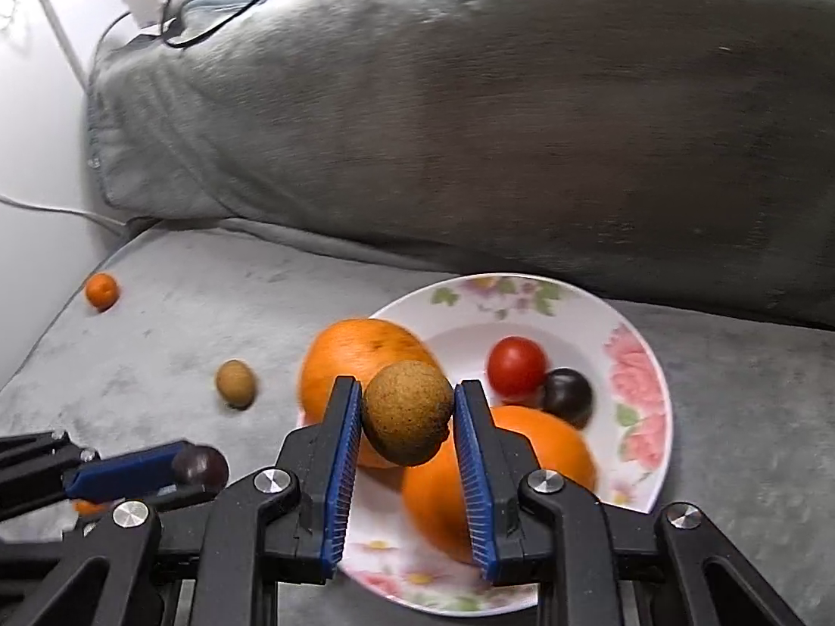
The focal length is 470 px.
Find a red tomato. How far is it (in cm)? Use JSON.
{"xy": [518, 365], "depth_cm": 21.9}
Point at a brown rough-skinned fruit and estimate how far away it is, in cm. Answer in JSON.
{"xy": [406, 414], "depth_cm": 11.0}
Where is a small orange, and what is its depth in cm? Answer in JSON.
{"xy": [101, 289], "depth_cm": 40.6}
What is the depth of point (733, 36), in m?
0.138
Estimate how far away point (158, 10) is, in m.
0.320
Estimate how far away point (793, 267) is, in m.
0.186
